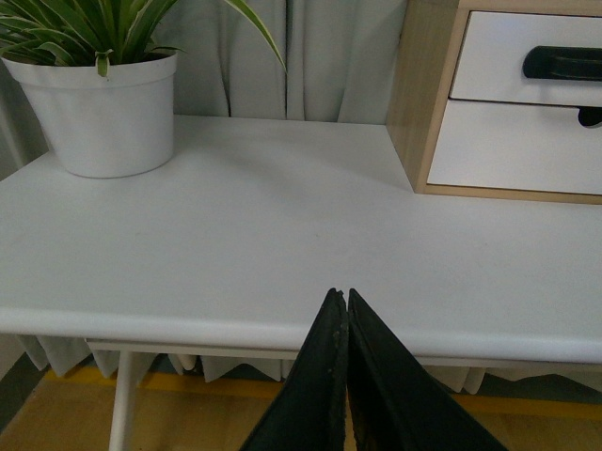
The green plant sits 41.9 cm from the gripper's fingertips.
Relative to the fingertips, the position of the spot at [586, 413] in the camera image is lower.
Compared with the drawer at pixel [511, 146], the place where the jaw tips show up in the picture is lower.
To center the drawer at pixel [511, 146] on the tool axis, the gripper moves 22.1 cm to the right and 5.7 cm down.
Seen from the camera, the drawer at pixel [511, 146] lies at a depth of 40.9 cm.
